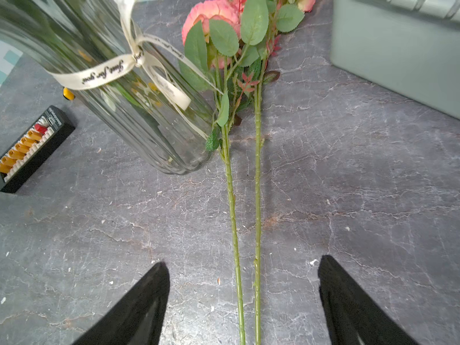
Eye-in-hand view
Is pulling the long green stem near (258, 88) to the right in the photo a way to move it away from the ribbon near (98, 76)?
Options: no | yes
yes
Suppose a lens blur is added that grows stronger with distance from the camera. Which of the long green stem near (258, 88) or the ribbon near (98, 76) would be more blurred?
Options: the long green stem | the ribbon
the long green stem
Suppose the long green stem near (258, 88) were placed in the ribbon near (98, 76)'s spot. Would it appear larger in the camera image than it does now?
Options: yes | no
yes
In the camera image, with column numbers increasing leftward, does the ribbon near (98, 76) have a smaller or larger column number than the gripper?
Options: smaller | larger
larger
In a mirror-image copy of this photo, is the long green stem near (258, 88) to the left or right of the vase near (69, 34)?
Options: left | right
left
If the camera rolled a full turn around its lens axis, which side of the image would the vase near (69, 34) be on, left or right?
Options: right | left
left
